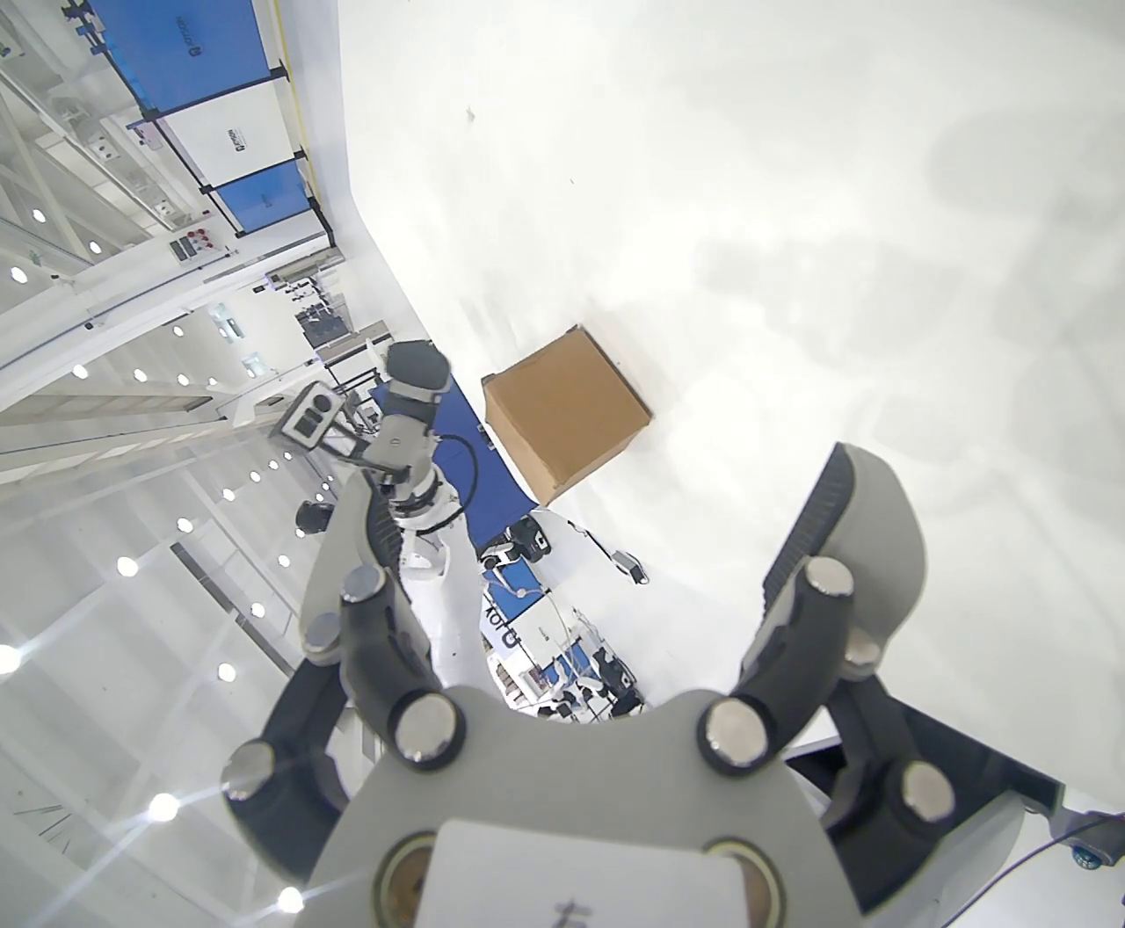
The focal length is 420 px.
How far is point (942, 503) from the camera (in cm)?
15.7
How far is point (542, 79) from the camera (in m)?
0.204
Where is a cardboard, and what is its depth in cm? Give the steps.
Pixel: (560, 410)
Edge pixels: (529, 356), (599, 465)
Size in the image = √((599 − 529)² + (465 − 356)²) = 130 px
Real size ≈ 8.4 cm
Depth = focal length × real size ÷ size in the image = 420 × 8.4 ÷ 130 = 27.1 cm
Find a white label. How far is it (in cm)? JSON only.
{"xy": [489, 878], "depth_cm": 4.2}
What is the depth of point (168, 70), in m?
2.631
